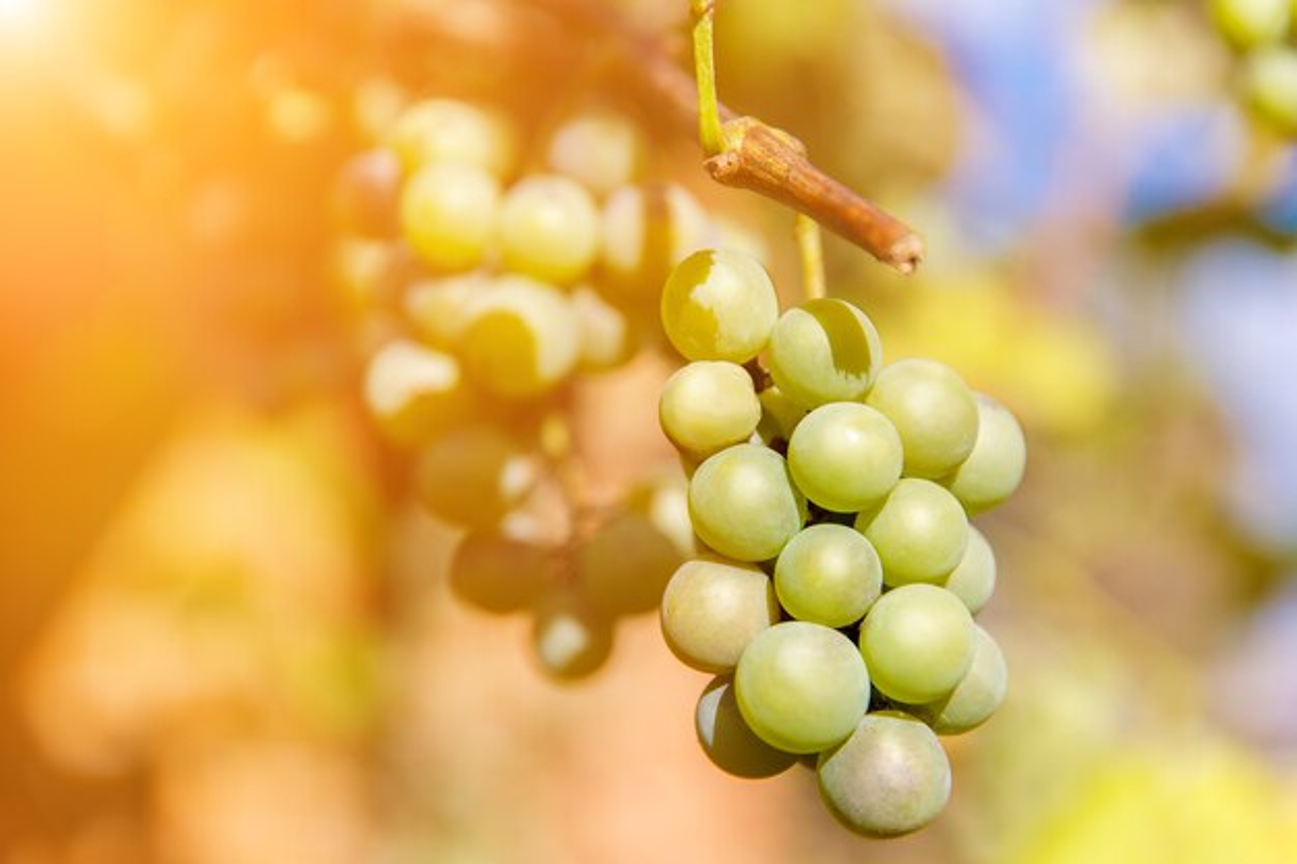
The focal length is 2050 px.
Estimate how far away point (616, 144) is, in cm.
33.2
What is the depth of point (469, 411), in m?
0.336
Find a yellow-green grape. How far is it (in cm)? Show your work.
Location: (802, 686)
Opposite edges: (740, 659), (862, 713)
Apparent size = sqrt((862 - 740)^2 + (713 - 659)^2) = 133 px
Physical size ≈ 1.7 cm
Depth = focal length * physical size / apparent size = 2050 * 1.7 / 133 = 26.2 cm
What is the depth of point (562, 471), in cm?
34.7
